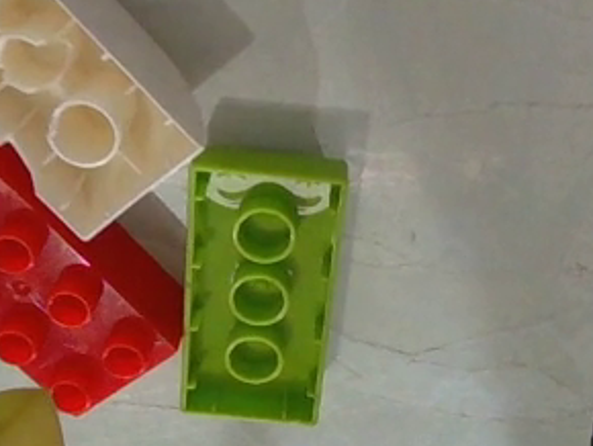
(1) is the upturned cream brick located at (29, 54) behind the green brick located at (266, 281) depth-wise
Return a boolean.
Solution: false
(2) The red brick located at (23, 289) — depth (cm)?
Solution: 17.0 centimeters
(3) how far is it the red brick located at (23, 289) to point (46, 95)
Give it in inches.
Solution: 1.8 inches
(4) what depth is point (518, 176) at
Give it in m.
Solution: 0.172 meters
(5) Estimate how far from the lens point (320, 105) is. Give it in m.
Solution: 0.166 meters
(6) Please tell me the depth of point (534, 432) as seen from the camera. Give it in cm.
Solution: 20.8 centimeters
